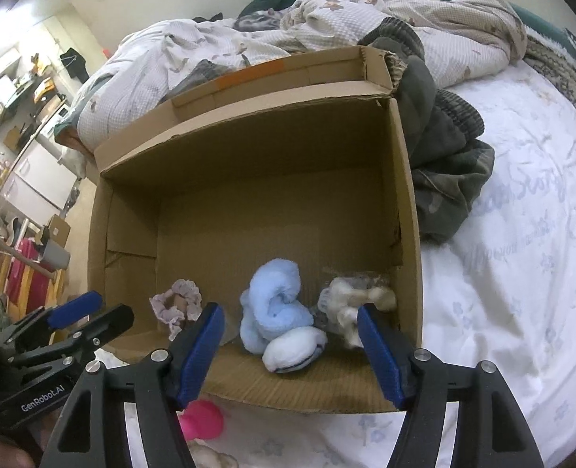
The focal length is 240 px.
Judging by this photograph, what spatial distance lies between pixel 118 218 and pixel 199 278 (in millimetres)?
119

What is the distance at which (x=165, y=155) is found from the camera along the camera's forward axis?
186 mm

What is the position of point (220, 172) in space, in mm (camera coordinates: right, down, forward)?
(-68, -62, 233)

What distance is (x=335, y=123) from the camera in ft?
0.500

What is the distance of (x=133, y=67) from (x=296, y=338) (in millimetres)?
685

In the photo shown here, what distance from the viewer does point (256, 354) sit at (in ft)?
0.613

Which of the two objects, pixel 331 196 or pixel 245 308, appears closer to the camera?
pixel 245 308

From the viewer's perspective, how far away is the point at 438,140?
0.611ft

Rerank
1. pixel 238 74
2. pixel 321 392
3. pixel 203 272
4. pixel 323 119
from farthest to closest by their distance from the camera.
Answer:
pixel 238 74 → pixel 203 272 → pixel 323 119 → pixel 321 392

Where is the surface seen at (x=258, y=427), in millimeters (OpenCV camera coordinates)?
(-29, 183, 175)

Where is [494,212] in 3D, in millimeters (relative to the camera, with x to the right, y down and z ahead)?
(229, -27, 198)

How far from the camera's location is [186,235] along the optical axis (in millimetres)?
272

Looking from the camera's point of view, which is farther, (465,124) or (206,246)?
(206,246)

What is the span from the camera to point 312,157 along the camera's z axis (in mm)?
206

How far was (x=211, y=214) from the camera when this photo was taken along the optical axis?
26.5cm

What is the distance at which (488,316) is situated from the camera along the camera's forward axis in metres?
0.163

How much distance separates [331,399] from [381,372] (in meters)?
0.062

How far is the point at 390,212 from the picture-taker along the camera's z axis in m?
0.181

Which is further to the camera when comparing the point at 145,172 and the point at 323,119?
the point at 145,172

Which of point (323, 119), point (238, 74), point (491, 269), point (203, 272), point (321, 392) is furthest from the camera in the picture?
point (238, 74)

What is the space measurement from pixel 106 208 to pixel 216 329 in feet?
0.686

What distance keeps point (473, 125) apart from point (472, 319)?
19.2 cm

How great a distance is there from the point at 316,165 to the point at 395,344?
17.8 centimetres
